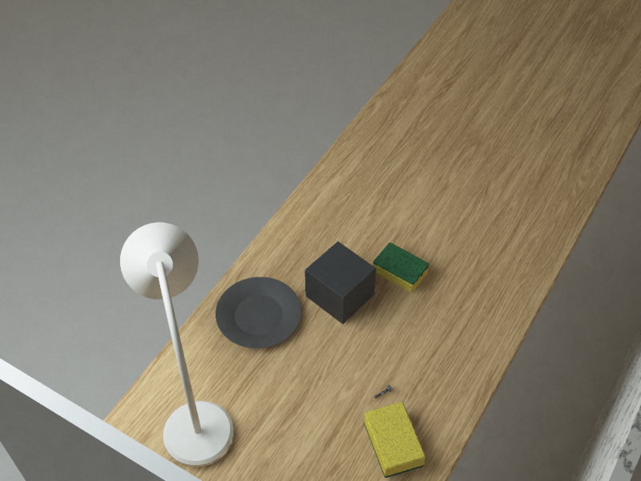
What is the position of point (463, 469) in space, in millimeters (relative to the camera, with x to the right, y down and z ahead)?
(379, 606, 2353)

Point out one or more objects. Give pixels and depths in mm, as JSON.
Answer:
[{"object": "box", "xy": [340, 282], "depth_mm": 1570}]

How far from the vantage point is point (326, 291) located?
158.0cm

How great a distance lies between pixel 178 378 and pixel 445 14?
1.154 metres

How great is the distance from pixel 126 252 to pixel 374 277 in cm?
44.7

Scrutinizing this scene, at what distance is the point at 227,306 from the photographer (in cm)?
162.7

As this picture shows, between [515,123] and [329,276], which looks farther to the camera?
[515,123]

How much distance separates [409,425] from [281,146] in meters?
1.781

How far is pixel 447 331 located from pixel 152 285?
53.9 centimetres

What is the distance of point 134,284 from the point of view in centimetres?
145.3

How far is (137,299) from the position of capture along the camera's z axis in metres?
2.694

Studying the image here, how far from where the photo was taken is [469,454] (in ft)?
7.803

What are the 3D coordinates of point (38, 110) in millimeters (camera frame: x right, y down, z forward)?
(-1018, -471, 3209)

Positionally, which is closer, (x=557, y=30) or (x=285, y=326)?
(x=285, y=326)

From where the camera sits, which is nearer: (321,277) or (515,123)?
(321,277)

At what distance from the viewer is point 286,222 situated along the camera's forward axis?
5.790 ft

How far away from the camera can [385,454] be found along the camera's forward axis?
4.656 ft

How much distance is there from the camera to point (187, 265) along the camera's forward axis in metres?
1.443
